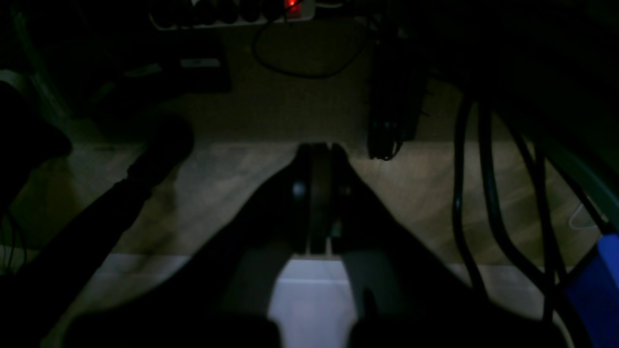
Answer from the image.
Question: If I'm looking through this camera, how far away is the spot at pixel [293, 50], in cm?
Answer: 56.3 centimetres.

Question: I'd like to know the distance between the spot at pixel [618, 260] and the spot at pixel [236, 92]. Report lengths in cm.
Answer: 65.0 centimetres.

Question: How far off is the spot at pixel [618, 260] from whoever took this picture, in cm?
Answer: 12.2 centimetres.

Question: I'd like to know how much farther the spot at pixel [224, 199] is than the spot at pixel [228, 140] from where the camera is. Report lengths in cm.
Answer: 13.5 centimetres.

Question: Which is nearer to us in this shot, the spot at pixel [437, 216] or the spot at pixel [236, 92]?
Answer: The spot at pixel [236, 92].

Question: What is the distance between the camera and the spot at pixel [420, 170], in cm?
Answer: 72.8 centimetres.

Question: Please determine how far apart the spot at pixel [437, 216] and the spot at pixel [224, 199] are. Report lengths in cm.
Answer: 68.2 centimetres.

